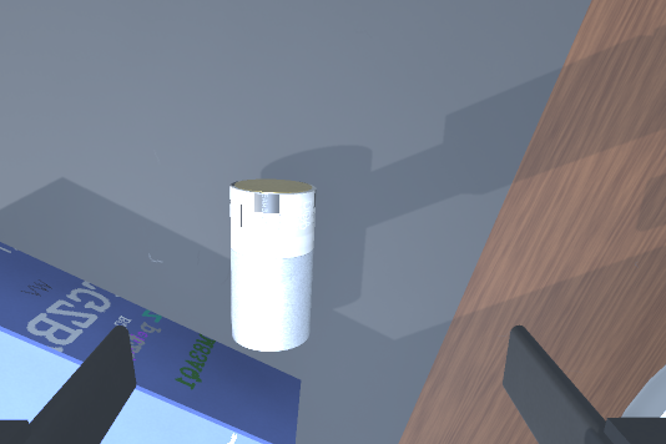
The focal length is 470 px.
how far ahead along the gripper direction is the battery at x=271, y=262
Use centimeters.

The forward offset of the battery at x=271, y=262 from the gripper's fingertips along the gripper's pointing direction is 3.3cm.

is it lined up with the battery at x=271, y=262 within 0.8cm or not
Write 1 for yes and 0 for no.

0

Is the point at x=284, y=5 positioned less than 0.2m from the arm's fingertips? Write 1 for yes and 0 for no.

1

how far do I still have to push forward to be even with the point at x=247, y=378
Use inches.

The forward offset of the point at x=247, y=378 from the gripper's fingertips along the gripper's pointing direction is 1.7in.

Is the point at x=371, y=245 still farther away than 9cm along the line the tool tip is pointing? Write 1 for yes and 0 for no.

0

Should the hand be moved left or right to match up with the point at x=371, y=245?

For alignment with the point at x=371, y=245, the direction of travel is right.

